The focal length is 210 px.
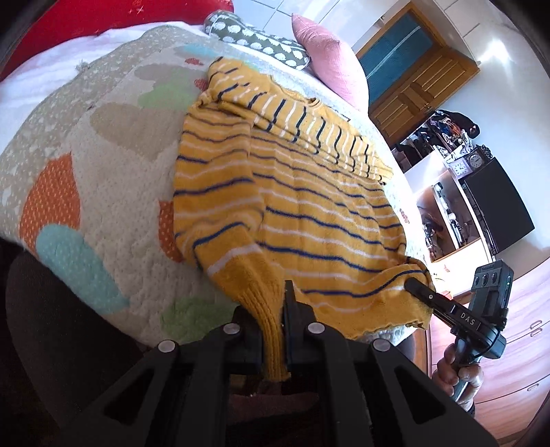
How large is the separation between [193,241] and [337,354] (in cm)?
11.7

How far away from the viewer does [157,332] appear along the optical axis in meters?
0.122

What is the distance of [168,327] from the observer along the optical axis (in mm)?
128

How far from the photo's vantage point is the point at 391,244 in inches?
11.12

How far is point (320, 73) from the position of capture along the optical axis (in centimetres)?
63.1

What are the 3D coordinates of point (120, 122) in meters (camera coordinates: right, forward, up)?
(-0.172, 0.167, 0.122)

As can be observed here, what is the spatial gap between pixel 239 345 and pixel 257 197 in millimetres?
120

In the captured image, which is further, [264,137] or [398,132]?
[398,132]

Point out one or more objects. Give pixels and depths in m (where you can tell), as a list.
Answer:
- quilt (102,206): 0.137 m
- pink pillow (329,69): 0.555 m
- red pillow (113,20)
- yellow striped sweater (292,213): 0.215 m
- dark screen (495,203)
- green spotted cushion (261,41)

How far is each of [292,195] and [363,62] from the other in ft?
10.781

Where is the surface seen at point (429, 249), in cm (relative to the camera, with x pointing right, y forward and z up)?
(120.3, 130.0, -13.9)

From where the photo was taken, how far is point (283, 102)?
0.274 metres

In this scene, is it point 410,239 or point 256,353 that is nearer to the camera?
point 256,353

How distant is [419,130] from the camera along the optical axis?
1757 millimetres

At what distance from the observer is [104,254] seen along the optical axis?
12.6 centimetres

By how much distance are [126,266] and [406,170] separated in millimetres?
2519

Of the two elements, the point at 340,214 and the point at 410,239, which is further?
the point at 410,239

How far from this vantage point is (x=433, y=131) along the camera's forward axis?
1580 millimetres
